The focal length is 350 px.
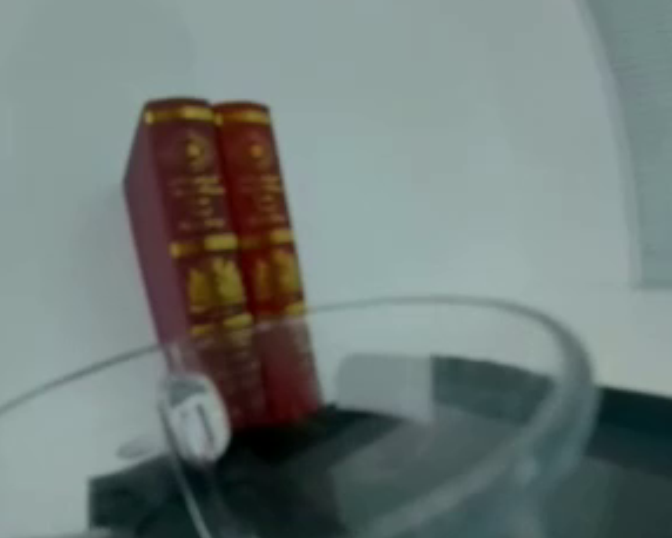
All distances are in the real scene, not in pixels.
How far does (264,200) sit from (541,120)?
0.882 metres

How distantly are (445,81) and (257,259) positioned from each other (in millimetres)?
711

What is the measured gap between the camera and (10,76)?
277 mm

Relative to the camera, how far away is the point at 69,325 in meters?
0.293

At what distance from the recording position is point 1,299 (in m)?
0.253

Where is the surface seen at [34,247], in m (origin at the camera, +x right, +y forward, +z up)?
(-0.292, 0.281, 0.037)

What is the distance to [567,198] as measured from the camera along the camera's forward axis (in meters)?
0.832

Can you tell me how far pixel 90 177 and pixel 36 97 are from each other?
0.362 feet

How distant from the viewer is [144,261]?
30.7cm

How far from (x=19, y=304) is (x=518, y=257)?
1012 millimetres

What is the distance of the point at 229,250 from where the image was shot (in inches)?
9.70

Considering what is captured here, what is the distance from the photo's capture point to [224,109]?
25.8 centimetres

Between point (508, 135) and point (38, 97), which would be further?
point (508, 135)

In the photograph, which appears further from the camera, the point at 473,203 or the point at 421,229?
the point at 473,203

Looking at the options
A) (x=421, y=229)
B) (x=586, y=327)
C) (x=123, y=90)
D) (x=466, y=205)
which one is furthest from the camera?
(x=466, y=205)

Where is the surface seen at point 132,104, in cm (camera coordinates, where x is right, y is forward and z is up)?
(-21.9, 36.2, 19.8)

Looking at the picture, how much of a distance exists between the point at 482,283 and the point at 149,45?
0.742 meters

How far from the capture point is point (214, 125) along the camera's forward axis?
0.255m

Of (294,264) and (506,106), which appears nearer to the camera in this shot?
(294,264)

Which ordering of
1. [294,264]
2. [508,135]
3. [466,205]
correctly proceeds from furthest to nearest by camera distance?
[508,135] > [466,205] > [294,264]

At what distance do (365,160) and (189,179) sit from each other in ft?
1.283

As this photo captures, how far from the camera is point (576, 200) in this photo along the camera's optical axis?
0.816m

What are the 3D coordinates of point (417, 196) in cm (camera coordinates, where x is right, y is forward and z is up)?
(14.5, 65.4, 13.2)
